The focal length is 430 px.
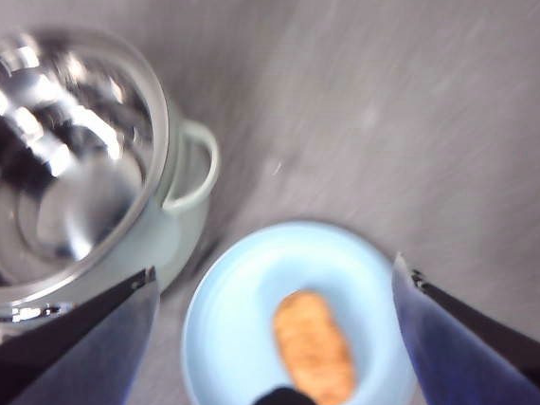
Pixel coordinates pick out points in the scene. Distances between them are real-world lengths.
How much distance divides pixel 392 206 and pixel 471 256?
0.09m

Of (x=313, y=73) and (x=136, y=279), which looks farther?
(x=313, y=73)

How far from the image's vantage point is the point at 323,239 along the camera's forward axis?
0.40 m

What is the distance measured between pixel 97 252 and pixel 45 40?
197 millimetres

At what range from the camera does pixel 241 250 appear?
0.41 m

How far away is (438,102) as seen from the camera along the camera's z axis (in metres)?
0.46

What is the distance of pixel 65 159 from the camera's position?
44.8 cm

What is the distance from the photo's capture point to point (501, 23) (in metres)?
0.48

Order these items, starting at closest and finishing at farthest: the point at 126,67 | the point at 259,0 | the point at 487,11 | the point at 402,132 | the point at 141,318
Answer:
the point at 141,318
the point at 126,67
the point at 402,132
the point at 487,11
the point at 259,0

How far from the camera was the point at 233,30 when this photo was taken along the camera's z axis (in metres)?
0.53

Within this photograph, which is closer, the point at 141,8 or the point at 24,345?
the point at 24,345

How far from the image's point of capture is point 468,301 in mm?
385

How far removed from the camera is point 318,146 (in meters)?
0.46

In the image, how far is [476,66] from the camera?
18.47 inches

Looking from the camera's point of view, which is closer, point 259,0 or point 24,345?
point 24,345

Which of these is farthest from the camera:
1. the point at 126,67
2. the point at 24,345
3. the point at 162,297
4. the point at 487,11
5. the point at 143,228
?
the point at 487,11

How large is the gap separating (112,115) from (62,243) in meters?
0.14

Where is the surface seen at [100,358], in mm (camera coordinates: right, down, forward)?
(-37, 34, 95)

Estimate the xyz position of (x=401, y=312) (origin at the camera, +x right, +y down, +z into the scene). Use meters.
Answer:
(0.038, 0.032, 0.123)

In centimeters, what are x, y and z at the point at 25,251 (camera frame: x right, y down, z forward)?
(-23.3, 4.7, 41.3)

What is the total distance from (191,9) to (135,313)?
527 mm

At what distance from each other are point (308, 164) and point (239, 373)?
0.21 metres

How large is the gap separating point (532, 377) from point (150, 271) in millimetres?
93
